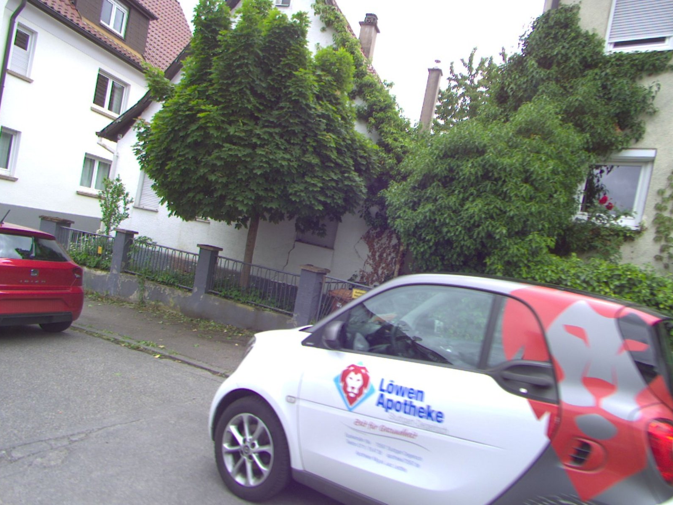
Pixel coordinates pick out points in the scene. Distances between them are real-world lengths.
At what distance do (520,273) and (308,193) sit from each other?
3366mm

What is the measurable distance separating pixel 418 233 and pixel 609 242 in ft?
9.02

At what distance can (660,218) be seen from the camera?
537 centimetres

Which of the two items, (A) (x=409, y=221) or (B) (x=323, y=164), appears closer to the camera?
(A) (x=409, y=221)

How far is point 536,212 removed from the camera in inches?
182

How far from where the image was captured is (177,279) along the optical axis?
28.4ft

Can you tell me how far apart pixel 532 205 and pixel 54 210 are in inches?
593

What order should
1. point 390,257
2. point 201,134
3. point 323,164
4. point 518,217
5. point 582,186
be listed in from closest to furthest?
point 518,217
point 582,186
point 201,134
point 323,164
point 390,257

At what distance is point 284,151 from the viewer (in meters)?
6.37

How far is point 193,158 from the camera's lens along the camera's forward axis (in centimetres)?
663

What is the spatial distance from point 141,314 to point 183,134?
356 cm

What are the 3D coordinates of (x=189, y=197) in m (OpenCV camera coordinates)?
(-2.39, -0.85, 6.92)

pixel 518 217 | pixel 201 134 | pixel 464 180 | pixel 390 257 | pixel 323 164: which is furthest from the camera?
pixel 390 257

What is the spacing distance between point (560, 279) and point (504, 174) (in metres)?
1.35

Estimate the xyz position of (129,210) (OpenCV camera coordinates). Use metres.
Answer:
(-4.87, -0.95, 10.11)

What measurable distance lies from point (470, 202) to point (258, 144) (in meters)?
3.23

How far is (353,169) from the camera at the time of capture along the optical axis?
7.00m

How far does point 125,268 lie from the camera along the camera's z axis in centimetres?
898

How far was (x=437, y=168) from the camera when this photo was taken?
532 centimetres

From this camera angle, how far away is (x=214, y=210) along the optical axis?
22.8ft

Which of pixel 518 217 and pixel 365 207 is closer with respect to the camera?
pixel 518 217

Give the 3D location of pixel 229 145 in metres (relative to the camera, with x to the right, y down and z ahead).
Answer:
(-1.61, -1.56, 6.47)

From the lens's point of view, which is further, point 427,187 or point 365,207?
point 365,207
